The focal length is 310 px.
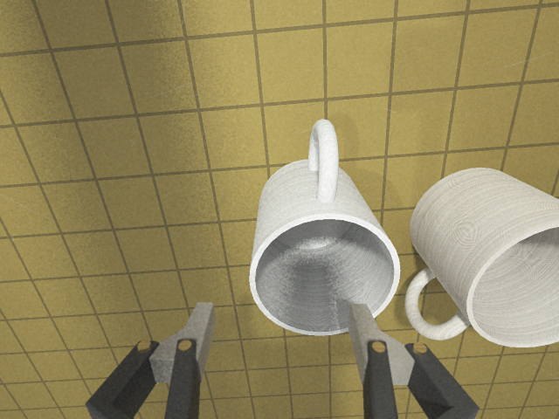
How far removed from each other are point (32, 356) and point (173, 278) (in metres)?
0.19

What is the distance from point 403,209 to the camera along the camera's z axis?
0.25 meters

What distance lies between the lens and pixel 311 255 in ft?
0.83

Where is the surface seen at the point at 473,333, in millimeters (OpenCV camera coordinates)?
(193, 123, 309)

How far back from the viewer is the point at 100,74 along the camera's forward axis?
8.20 inches

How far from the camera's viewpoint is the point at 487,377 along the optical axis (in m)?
0.34

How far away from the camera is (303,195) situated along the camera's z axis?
0.17 metres

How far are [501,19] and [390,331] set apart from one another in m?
0.27

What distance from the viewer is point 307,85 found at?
8.33 inches

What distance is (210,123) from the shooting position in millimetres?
222

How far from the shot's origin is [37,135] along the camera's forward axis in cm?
22.5

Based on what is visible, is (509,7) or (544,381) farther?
(544,381)

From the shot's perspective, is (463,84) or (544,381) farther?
(544,381)

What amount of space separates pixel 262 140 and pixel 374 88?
0.09 metres

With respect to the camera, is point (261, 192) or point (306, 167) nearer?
point (306, 167)

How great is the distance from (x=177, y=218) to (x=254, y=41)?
0.14 m

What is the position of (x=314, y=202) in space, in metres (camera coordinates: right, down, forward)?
(0.018, -0.003, 0.161)
